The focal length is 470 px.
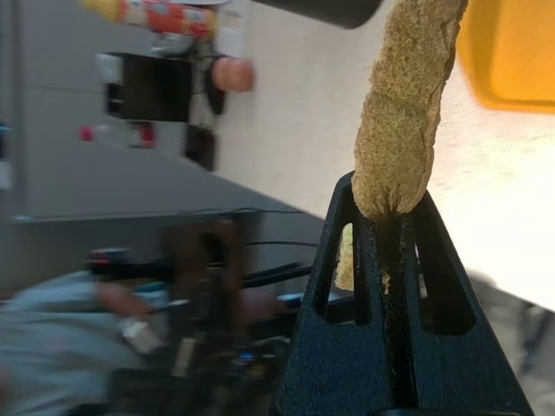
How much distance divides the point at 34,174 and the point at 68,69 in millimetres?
406

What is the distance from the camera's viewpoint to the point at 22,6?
1.67 meters

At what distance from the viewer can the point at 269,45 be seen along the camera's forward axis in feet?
2.55

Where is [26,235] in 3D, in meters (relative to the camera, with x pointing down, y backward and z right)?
(0.116, -2.098, -1.031)

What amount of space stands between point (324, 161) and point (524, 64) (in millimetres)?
309

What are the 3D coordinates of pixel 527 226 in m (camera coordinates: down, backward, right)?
(0.017, -0.406, 0.227)

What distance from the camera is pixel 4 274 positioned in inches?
83.10

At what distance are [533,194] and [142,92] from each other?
0.83 m

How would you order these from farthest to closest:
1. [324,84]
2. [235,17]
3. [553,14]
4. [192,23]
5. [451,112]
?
1. [192,23]
2. [235,17]
3. [324,84]
4. [451,112]
5. [553,14]

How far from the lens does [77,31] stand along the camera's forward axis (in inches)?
69.34

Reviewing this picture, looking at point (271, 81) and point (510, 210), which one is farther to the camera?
point (271, 81)

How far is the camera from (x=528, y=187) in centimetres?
40.4

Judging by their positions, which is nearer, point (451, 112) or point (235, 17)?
point (451, 112)

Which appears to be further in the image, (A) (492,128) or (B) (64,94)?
(B) (64,94)

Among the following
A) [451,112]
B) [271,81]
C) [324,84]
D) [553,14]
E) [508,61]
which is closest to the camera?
[553,14]

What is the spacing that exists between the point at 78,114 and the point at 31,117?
15.2cm

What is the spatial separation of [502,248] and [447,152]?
11.4 cm

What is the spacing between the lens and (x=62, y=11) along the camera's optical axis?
5.650 ft

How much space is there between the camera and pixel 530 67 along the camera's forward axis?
398 mm

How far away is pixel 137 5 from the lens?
928mm

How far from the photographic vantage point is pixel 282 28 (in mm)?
741

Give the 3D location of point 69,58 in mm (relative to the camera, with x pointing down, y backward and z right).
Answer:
(-532, -1781, -730)

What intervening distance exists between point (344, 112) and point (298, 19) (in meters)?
0.18
